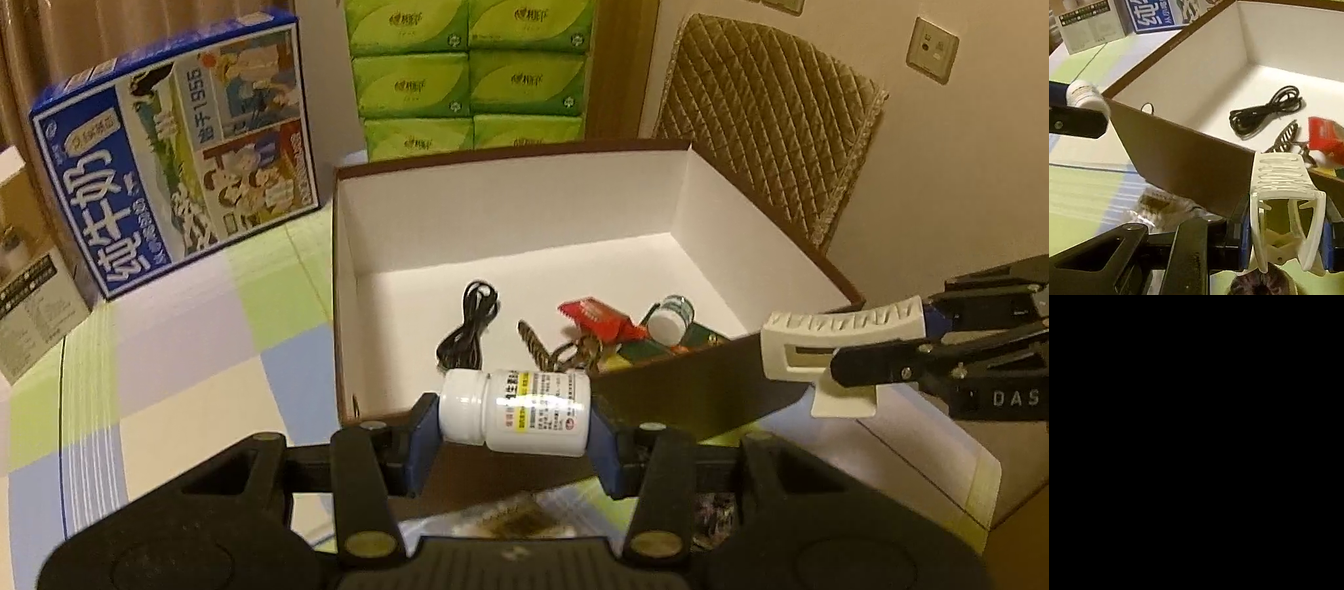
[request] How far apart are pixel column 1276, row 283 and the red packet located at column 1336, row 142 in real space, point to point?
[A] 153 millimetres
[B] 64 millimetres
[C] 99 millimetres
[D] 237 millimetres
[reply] [A] 153 millimetres
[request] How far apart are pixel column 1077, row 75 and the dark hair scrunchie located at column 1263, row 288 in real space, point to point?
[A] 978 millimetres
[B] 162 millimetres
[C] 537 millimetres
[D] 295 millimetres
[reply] [C] 537 millimetres
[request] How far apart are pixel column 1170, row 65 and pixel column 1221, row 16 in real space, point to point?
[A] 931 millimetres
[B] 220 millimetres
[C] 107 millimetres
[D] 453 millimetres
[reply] [C] 107 millimetres
